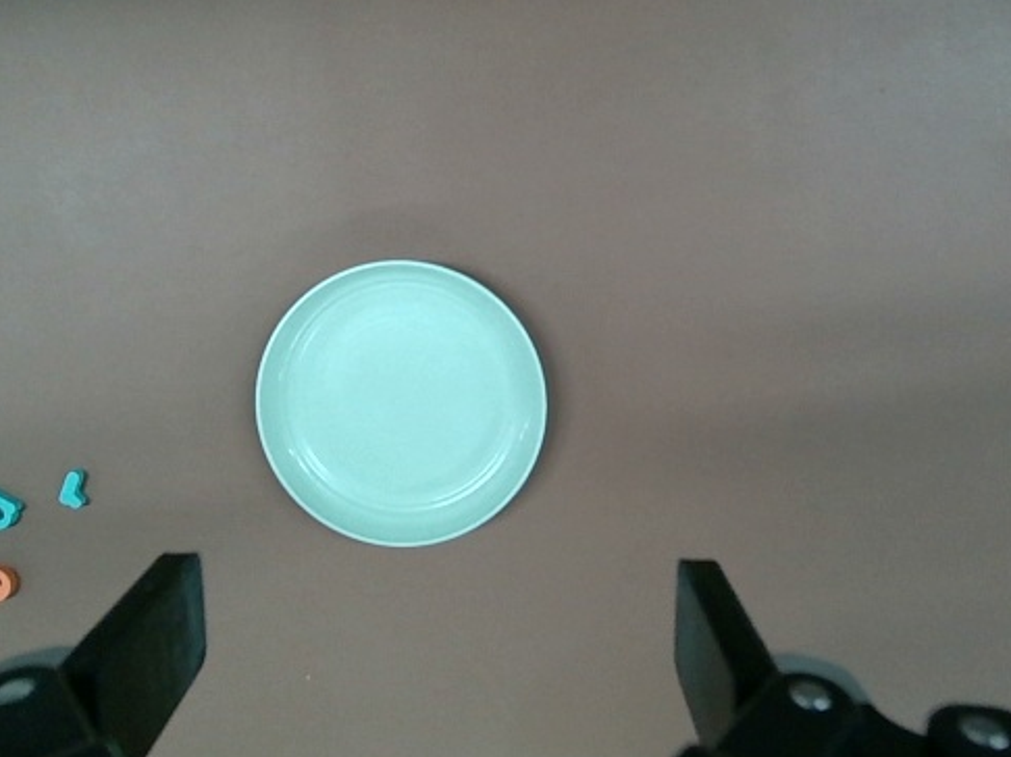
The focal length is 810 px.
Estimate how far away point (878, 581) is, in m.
0.58
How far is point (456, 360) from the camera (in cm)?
56.6
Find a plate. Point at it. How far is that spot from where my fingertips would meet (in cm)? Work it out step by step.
Where the fingertips would meet: at (447, 577), depth ≈ 16.4 cm
Plate: at (400, 385), depth ≈ 56.9 cm
Ahead = object depth - fingertip depth = 56.9 - 16.4 = 40.5 cm
Right of the fingertips ≈ -6.0 cm
Down from the fingertips ≈ 1.2 cm
Straight-line distance = √(ahead² + right² + down²) = √(40.5² + (-6.0)² + 1.2²) = 41.0 cm
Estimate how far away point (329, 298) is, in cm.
55.4
